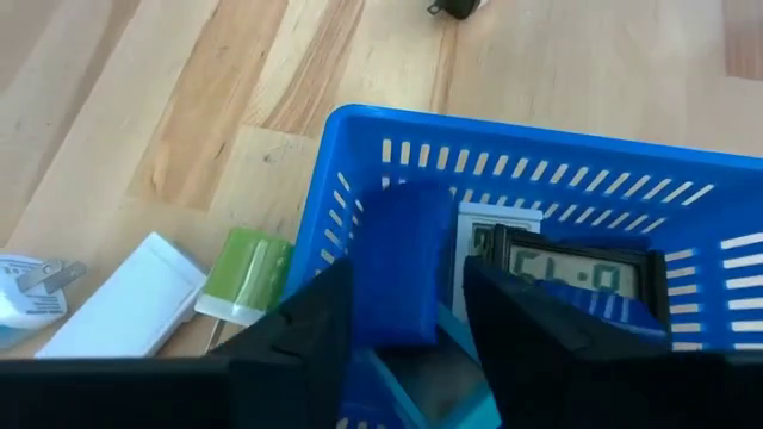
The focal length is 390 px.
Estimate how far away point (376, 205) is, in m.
0.157
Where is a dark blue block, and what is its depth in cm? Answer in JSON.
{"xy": [410, 257], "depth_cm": 13.9}
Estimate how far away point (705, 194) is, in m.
0.136
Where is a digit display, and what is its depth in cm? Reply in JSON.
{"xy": [560, 273], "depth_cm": 14.2}
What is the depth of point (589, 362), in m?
0.055
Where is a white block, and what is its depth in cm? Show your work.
Location: (125, 311)
Endpoints: (95, 291), (157, 350)
Apparent size = √((157 - 95)² + (350 - 291)²) = 86 px
Physical size ≈ 3.5 cm
Distance = focal length × physical size / apparent size = 390 × 3.5 / 86 = 15.9 cm
